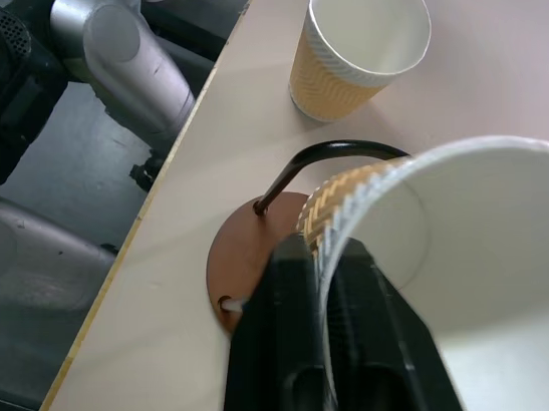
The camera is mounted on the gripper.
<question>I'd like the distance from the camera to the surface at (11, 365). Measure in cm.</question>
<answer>82.9 cm</answer>
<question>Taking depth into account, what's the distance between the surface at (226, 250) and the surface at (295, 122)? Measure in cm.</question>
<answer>10.8 cm</answer>
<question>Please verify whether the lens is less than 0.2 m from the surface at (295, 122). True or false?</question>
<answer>False</answer>
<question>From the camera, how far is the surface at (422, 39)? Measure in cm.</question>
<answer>23.8 cm</answer>
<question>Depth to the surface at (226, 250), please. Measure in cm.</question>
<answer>26.1 cm</answer>
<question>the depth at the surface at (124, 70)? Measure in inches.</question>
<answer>16.0 in</answer>
